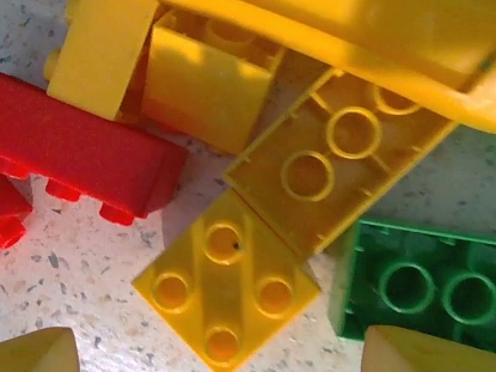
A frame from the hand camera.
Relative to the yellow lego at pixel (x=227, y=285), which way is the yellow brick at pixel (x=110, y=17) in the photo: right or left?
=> left
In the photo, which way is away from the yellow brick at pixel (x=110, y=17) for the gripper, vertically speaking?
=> down
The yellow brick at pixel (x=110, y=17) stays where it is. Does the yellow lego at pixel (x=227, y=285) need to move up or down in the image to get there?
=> up
